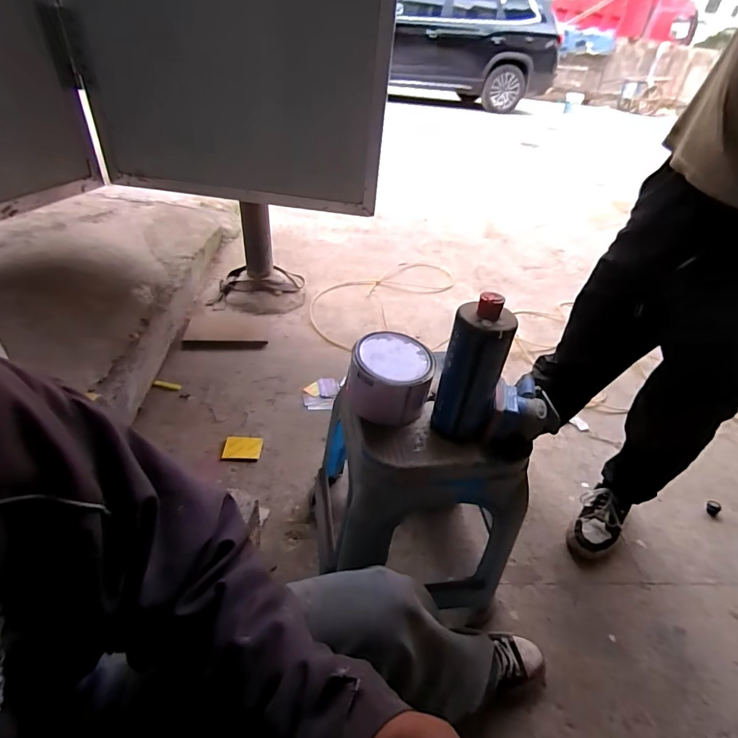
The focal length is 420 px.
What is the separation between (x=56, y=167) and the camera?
4.386 feet

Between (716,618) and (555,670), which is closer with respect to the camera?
(555,670)

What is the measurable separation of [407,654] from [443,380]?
1.114 feet

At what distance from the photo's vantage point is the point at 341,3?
4.228 ft

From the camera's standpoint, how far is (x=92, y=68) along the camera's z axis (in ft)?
4.114

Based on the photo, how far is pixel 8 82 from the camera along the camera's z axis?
1.246m

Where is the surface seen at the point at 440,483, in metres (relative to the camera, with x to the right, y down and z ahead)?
(0.109, 0.174, 0.639)

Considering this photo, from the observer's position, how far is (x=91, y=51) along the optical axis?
1.231 metres

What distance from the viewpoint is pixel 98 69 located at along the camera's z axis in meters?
1.259

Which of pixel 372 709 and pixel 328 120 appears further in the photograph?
pixel 328 120

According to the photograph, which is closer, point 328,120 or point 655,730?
point 655,730

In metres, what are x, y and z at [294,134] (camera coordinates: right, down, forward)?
(-0.303, -0.952, 1.704)

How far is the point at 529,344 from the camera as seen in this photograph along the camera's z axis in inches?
65.56

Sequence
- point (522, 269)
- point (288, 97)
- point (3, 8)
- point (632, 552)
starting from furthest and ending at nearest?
point (522, 269), point (288, 97), point (3, 8), point (632, 552)

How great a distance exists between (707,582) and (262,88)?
1998mm

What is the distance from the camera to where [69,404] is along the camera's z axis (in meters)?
0.295

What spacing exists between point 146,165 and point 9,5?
0.473 m

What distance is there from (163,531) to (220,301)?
1.426 meters

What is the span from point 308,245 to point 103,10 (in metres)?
1.153

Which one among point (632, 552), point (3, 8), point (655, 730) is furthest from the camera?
point (3, 8)

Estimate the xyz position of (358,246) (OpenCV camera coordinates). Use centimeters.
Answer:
(-5.6, -66.9, 230.2)

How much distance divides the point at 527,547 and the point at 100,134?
5.737 feet

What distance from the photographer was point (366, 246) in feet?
7.619
